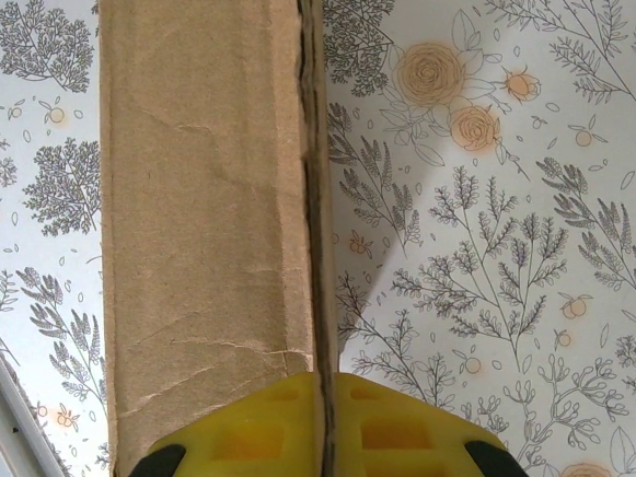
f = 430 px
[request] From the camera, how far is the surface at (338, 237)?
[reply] 251 mm
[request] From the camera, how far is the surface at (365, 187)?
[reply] 252 mm
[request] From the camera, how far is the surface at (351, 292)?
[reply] 250 mm
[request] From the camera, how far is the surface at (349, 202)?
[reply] 252 mm
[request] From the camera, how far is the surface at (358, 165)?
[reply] 252 mm
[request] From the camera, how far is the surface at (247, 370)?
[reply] 194 mm
